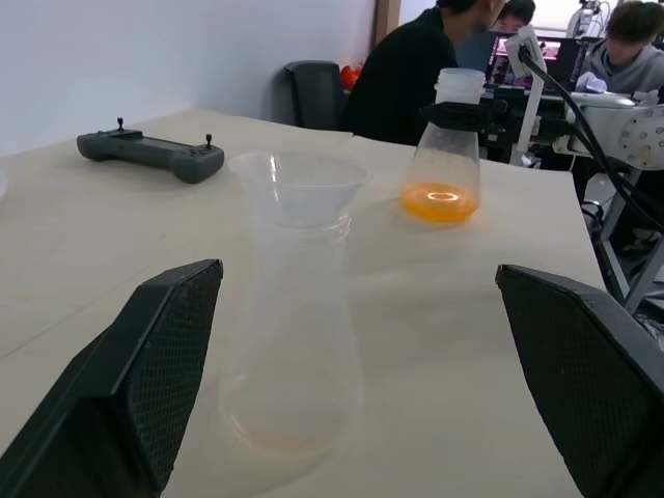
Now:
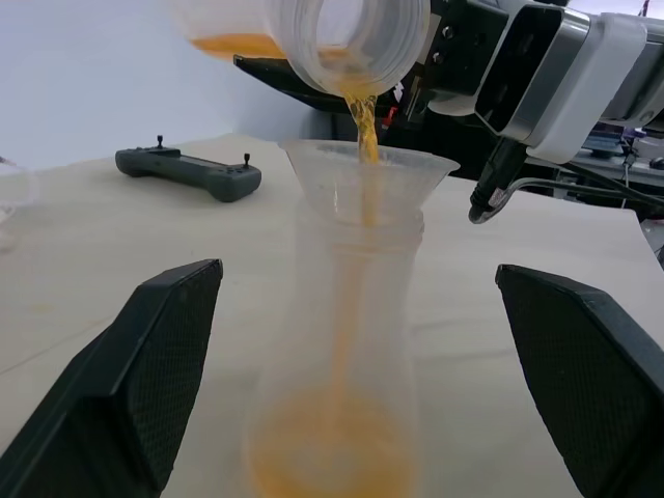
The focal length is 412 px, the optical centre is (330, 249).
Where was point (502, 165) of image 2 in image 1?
moved
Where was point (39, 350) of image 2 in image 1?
[21, 344]
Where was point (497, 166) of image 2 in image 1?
moved
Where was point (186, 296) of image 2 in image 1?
on the gripper
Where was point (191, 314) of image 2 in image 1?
on the gripper
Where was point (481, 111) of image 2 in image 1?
moved
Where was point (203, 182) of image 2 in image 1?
[167, 164]
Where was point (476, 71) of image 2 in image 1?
moved
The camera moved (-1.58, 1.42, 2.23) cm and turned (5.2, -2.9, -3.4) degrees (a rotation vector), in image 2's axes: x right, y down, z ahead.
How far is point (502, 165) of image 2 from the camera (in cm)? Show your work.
In image 1: it moved, so can't triangulate
Estimated depth ~ 18.3 cm
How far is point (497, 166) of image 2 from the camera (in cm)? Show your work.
In image 1: it moved, so can't triangulate
Estimated depth ~ 18.6 cm
